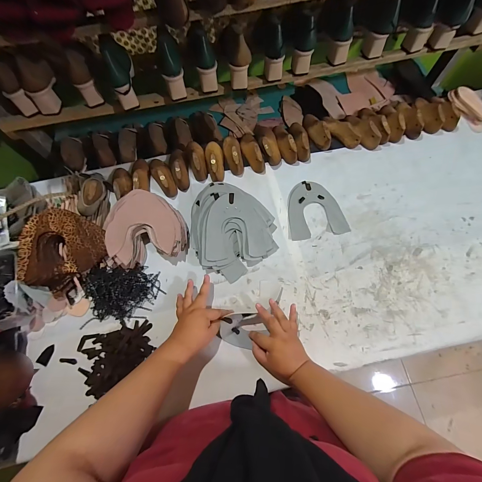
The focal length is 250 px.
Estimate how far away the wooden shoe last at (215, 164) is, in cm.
72.1
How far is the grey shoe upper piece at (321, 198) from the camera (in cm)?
68.6
